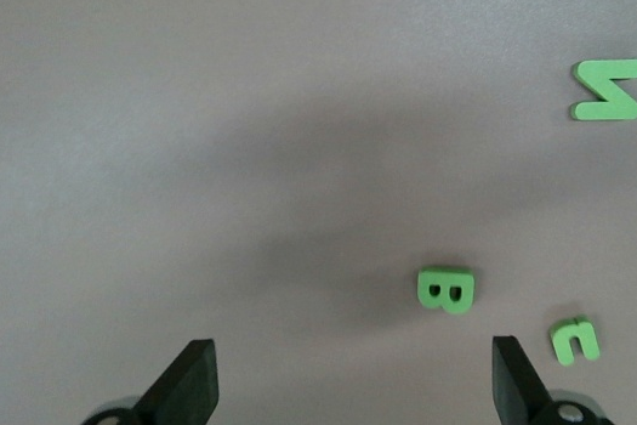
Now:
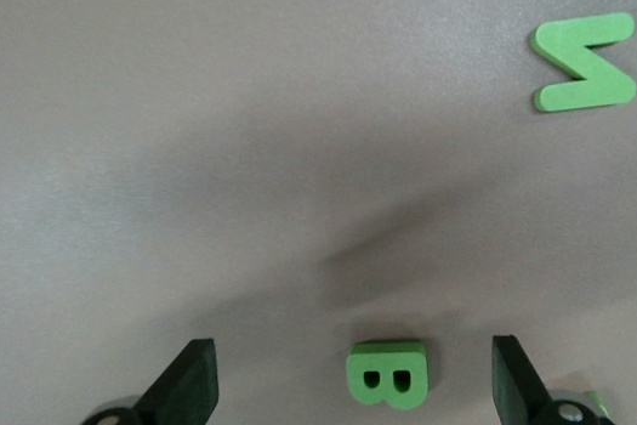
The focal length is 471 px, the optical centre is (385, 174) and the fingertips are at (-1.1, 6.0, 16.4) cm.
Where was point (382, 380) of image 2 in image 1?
[442, 291]
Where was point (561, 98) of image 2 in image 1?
[589, 112]
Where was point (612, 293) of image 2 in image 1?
[606, 248]
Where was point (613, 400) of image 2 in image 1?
[600, 322]
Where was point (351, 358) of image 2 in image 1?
[421, 274]
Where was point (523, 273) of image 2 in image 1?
[547, 228]
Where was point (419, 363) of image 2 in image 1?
[468, 282]
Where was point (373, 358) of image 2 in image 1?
[436, 276]
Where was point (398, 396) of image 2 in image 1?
[451, 304]
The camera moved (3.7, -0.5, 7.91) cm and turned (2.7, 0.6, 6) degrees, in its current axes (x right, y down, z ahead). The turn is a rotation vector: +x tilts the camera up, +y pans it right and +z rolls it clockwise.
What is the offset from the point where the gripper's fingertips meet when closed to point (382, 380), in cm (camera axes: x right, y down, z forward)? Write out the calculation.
Match in image 1: (442, 291)
Lens distortion: small
Corrected for the turn = (442, 291) rotated by (-2.7, -0.6, -6) degrees = (451, 308)
Parallax in y = 308 - 380 = -72 px
Pixels from centre = 308 - 174 = 134 px
Depth = (focal length × move down - pixels from centre × move ahead) / parallax = (471 × (-0.5) - 134 × 7.91) / (-72) = (-235.5 - 1059.94) / (-72) = -1295.44 / (-72) = 18.0 cm
Right of the camera = (x - centre x) × depth / focal length = (382 - 385) × 18.0 / 471 = -0.1 cm
Down from the camera = (y - centre y) × depth / focal length = (380 - 174) × 18.0 / 471 = 7.9 cm
Offset = (right, down, depth) - fingertips = (-0.1, 7.9, 18.0) - (-1.1, 6.0, 16.4) = (1.0, 1.9, 1.6) cm
Would closing now pinch that exact spot? no
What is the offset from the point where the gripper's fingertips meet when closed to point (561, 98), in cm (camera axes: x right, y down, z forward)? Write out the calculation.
Match in image 1: (589, 112)
Lens distortion: small
Corrected for the turn = (589, 112) rotated by (-2.7, -0.6, -6) degrees = (576, 114)
Parallax in y = 114 - 98 = 16 px
Pixels from centre = 114 - 174 = -60 px
Depth = (focal length × move down - pixels from centre × move ahead) / parallax = (471 × (-0.5) - (-60) × 7.91) / 16 = (-235.5 - (-474.6)) / 16 = 239.1 / 16 = 14.9 cm
Right of the camera = (x - centre x) × depth / focal length = (561 - 385) × 14.9 / 471 = 5.6 cm
Down from the camera = (y - centre y) × depth / focal length = (98 - 174) × 14.9 / 471 = -2.4 cm
Offset = (right, down, depth) - fingertips = (5.6, -2.4, 14.9) - (-1.1, 6.0, 16.4) = (6.7, -8.4, -1.5) cm
Would closing now pinch that exact spot? no
